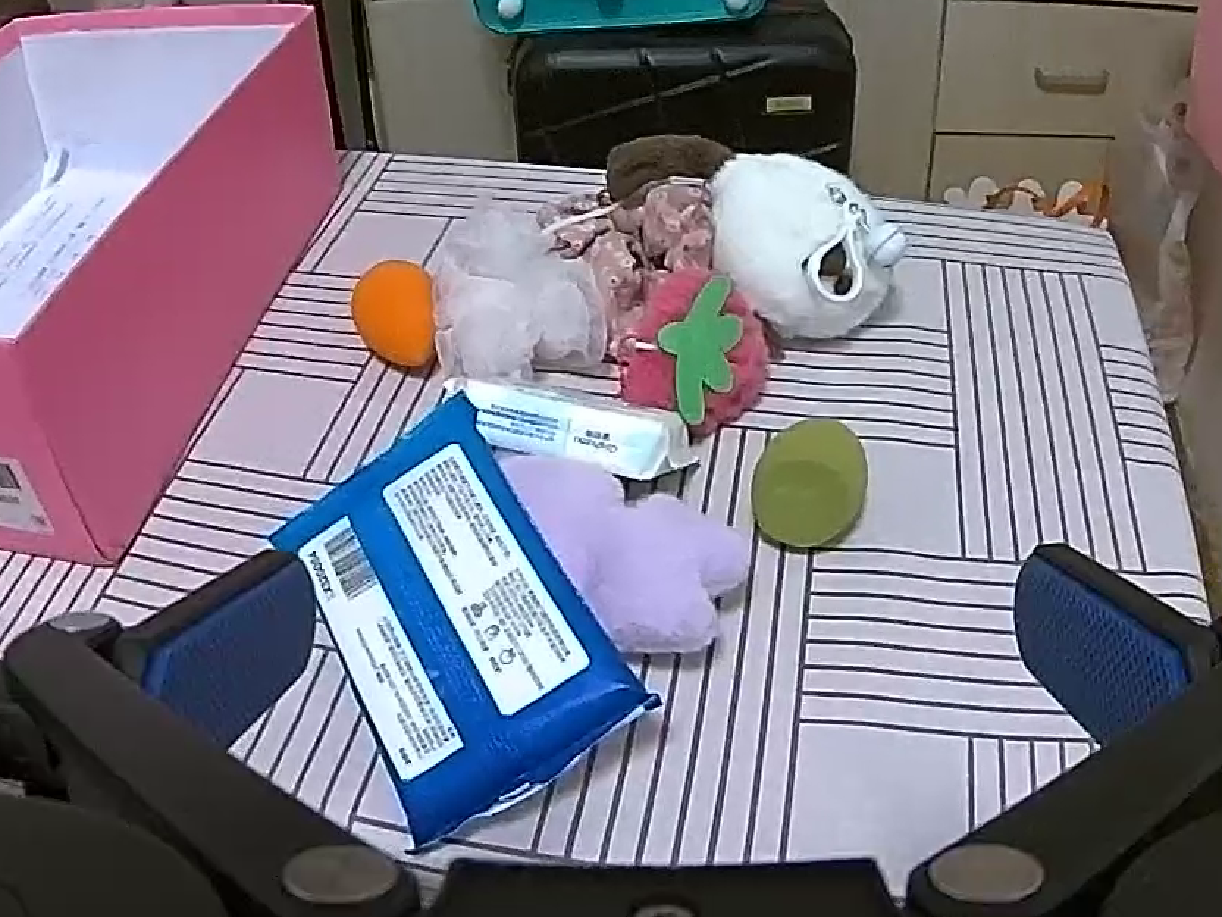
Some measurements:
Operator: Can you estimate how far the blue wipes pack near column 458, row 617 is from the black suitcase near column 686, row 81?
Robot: Approximately 82.6 cm.
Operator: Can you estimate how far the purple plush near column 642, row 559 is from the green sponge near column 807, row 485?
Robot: Approximately 7.0 cm.
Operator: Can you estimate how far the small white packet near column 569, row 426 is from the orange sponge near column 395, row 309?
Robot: Approximately 11.0 cm.
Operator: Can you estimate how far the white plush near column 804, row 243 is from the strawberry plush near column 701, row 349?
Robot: Approximately 6.8 cm.
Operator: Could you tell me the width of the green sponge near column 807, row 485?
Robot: Approximately 4.1 cm.
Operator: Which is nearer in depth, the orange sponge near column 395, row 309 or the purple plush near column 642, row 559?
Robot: The purple plush.
